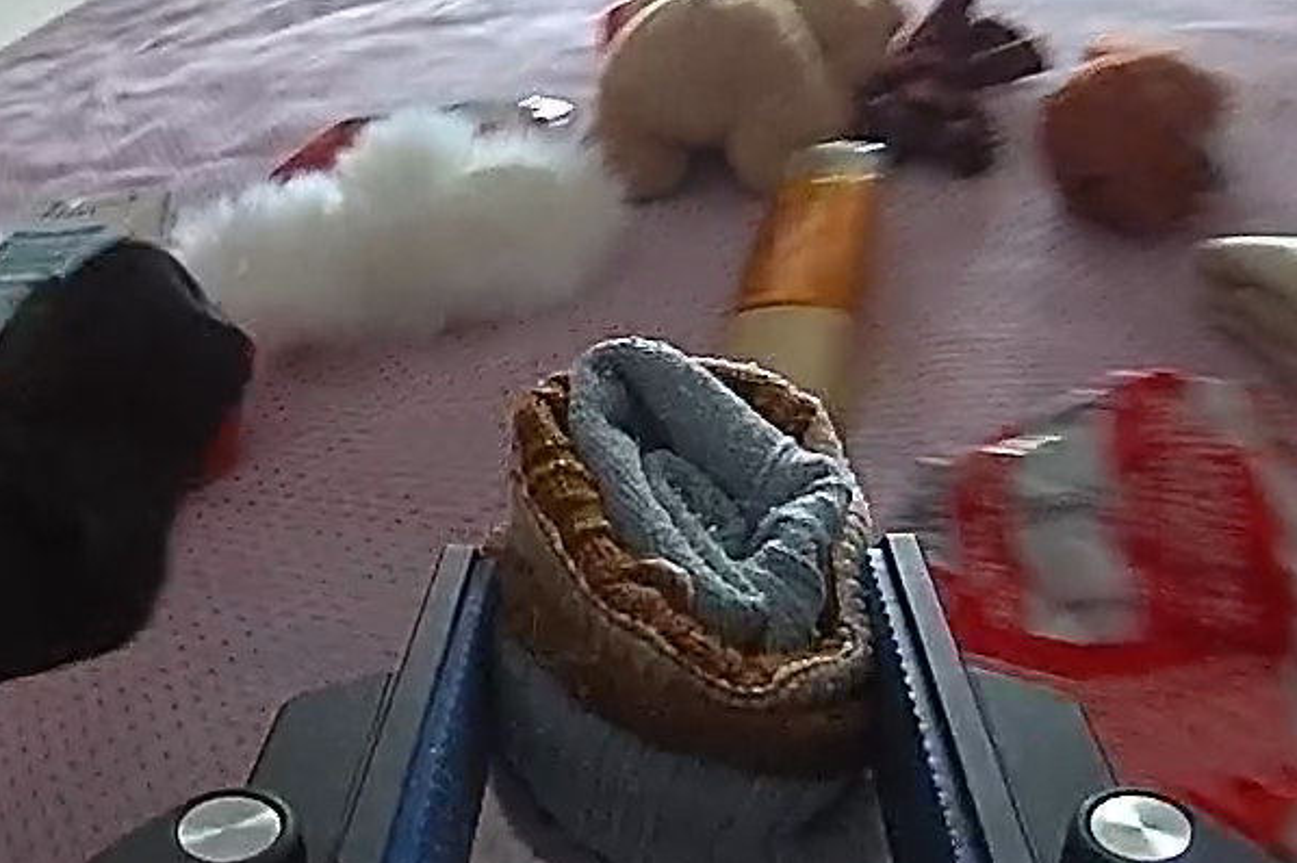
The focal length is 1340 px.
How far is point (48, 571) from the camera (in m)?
0.150
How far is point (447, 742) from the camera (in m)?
0.098
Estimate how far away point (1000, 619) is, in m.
0.212
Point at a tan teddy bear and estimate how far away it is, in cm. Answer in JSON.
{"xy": [738, 59], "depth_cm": 38.1}
